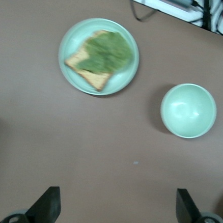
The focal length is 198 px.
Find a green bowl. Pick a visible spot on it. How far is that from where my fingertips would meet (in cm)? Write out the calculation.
Where the fingertips would meet: at (118, 198), depth ≈ 16.4 cm
Green bowl: at (189, 110), depth ≈ 52.7 cm
Forward = object depth - fingertip depth = 52.7 - 16.4 = 36.3 cm
Right of the fingertips ≈ 16.6 cm
Down from the fingertips ≈ -10.0 cm
Straight-line distance = sqrt(forward^2 + right^2 + down^2) = sqrt(36.3^2 + 16.6^2 + (-10.0)^2) = 41.1 cm
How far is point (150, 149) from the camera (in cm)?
53.6
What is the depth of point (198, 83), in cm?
54.4
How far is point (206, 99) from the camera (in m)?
0.508
